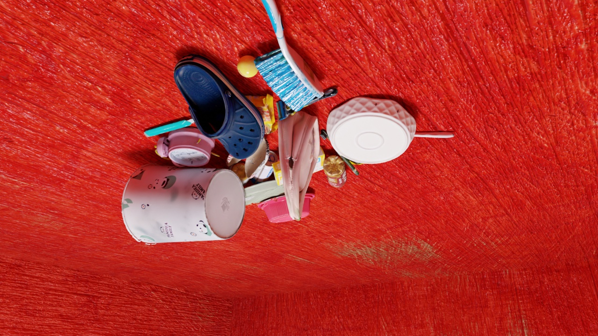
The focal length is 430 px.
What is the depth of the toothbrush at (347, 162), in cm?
110.0
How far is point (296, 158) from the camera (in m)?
0.942
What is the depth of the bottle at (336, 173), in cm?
120.1
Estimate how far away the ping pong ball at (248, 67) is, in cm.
80.1
